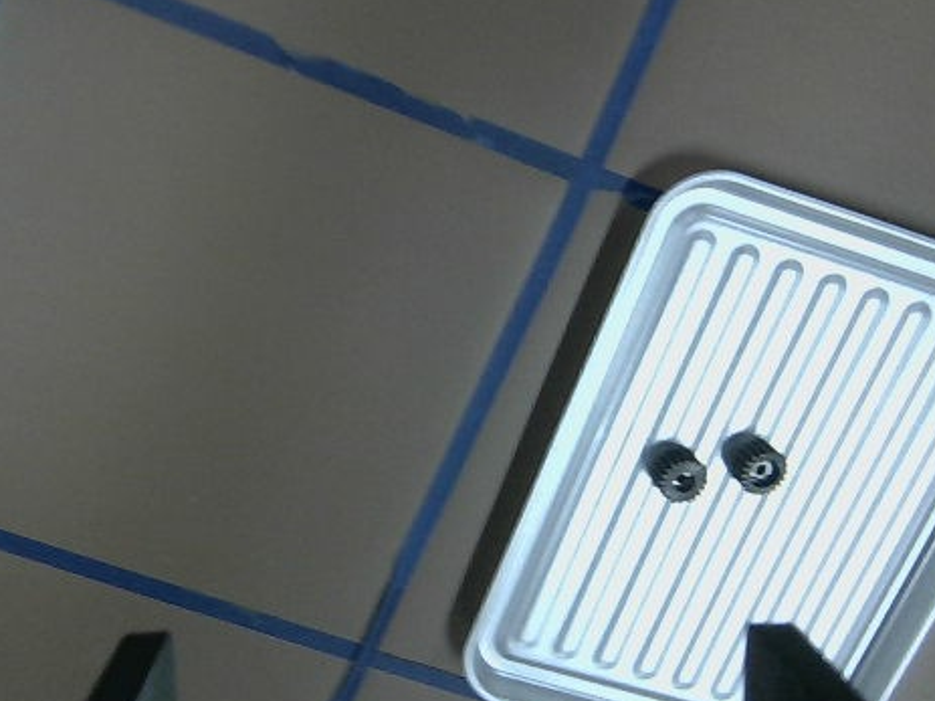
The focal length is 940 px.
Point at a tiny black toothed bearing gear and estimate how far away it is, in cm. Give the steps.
Pixel: (677, 473)
Edges: (650, 445), (697, 493)
Apparent span = √((697 - 650)² + (493 - 445)²) = 67 px
Actual span ≈ 2.7 cm
Depth = focal length × actual span / apparent span = 940 × 2.7 / 67 = 37.9 cm
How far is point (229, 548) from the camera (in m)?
0.418
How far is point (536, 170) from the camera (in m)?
0.374
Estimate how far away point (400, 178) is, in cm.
37.4
